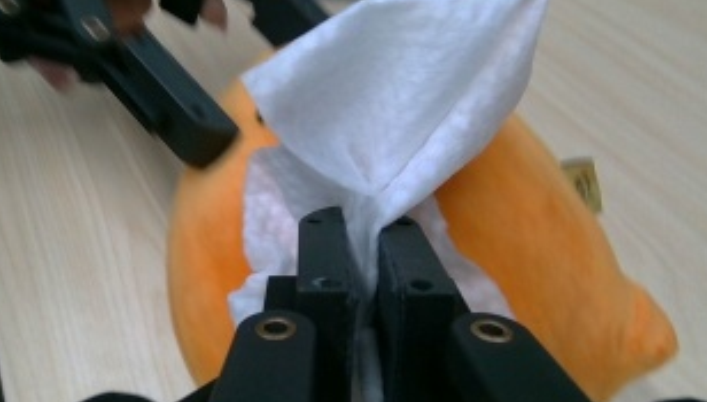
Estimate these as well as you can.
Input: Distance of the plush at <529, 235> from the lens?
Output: around 106 mm
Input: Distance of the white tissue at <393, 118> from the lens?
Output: around 102 mm
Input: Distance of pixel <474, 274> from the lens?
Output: around 100 mm
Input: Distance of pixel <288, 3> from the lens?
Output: around 168 mm
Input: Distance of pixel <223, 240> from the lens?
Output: around 107 mm
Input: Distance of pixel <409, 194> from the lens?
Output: around 97 mm
